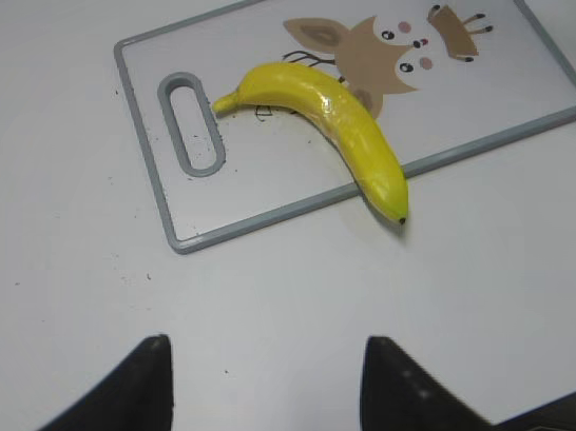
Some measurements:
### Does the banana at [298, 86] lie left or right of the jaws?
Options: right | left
right

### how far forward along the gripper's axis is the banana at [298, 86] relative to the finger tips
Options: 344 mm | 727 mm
344 mm

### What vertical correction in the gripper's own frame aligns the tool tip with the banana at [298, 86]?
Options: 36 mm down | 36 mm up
36 mm up

